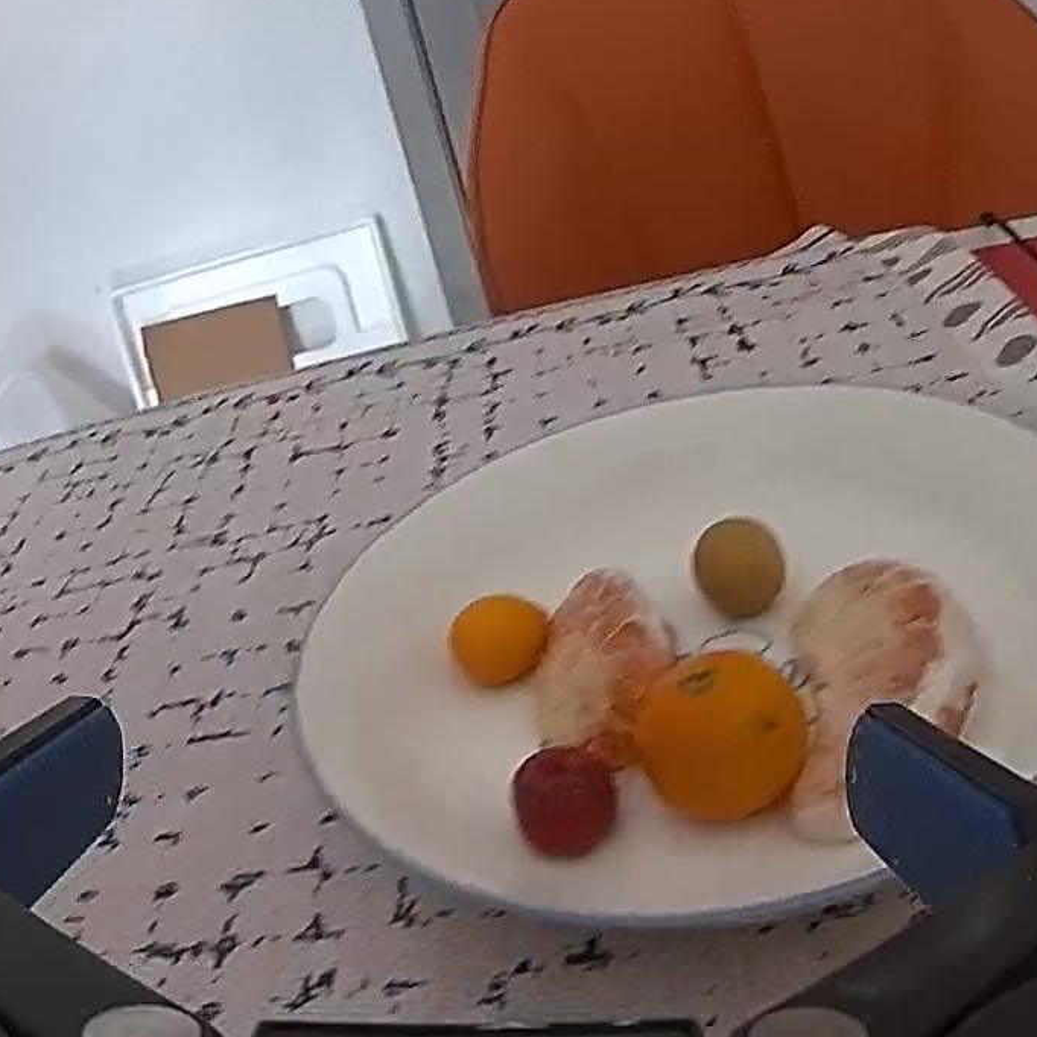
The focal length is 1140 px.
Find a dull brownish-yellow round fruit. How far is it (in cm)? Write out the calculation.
Location: (736, 561)
Edge pixels: (717, 521), (763, 613)
Apparent span = sqrt((763 - 717)^2 + (613 - 521)^2) = 103 px
True span: about 2.8 cm
Depth = focal length * true span / apparent span = 1140 * 2.8 / 103 = 31.0 cm
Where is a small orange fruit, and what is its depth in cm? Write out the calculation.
Location: (719, 733)
Edge pixels: (649, 778), (794, 691)
Apparent span = sqrt((794 - 649)^2 + (778 - 691)^2) = 169 px
True span: about 3.6 cm
Depth = focal length * true span / apparent span = 1140 * 3.6 / 169 = 24.3 cm
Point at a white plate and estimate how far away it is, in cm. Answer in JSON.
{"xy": [855, 472], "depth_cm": 32.1}
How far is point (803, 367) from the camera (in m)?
0.438
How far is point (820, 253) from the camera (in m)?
0.548
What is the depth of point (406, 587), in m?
0.318
